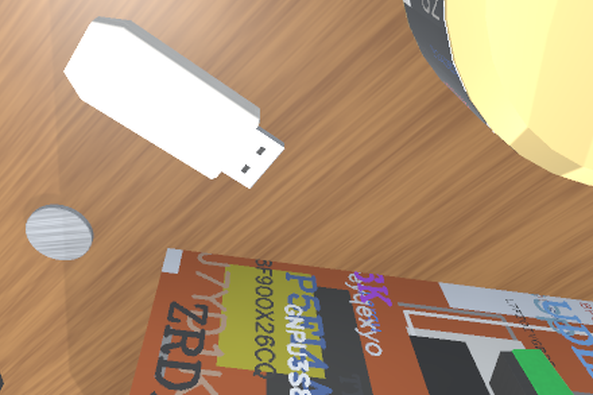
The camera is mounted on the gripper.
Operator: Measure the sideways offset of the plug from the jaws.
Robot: Left: 0.017 meters
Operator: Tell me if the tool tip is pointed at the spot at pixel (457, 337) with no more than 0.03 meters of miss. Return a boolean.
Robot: False
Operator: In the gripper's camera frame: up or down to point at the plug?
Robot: Up
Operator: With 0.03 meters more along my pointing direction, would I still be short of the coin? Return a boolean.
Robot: True
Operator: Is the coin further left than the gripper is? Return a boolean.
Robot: True
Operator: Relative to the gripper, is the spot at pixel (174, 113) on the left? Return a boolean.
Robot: True
